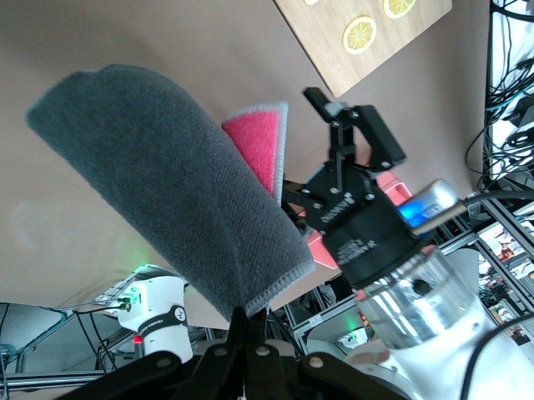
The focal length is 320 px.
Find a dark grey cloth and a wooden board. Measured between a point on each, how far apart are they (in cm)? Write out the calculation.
Dark grey cloth: at (125, 125), depth ≈ 19.3 cm
Wooden board: at (318, 25), depth ≈ 50.8 cm
Offset in the image plane ≈ 28.6 cm
Depth offset = 50.8 − 19.3 = 31.5 cm
Straight-line distance = √(offset in the image plane² + depth offset²) = √(28.6² + 31.5²) = 42.5 cm
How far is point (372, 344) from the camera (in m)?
0.36
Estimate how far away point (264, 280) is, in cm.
16.1
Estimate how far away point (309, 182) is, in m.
0.35
